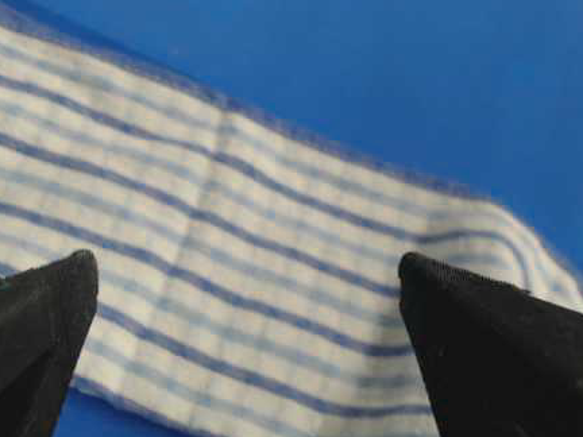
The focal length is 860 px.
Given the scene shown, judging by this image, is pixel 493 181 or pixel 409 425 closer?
pixel 409 425

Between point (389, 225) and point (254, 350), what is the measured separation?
80 mm

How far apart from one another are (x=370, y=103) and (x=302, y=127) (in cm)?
3.9

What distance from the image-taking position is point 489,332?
118 mm

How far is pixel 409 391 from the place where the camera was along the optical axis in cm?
31.0

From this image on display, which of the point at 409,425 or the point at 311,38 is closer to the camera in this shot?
the point at 409,425

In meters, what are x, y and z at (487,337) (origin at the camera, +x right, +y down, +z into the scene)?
(0.027, 0.016, 0.119)

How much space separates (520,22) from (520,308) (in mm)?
348

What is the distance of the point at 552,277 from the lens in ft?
1.157

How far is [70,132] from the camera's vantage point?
32.7cm

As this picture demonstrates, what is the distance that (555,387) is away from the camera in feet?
0.323

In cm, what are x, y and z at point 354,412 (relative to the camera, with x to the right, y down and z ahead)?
(2.2, 6.9, 30.4)

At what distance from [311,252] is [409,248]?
42 mm

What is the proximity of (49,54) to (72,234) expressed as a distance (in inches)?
3.24

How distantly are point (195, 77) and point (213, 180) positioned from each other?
0.203 feet

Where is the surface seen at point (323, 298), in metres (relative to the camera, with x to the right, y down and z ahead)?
(0.012, 0.030, 0.322)

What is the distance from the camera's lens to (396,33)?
41.2 cm

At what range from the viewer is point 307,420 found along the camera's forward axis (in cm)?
29.8

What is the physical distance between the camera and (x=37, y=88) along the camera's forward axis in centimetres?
33.1

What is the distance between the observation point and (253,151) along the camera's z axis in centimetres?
32.9
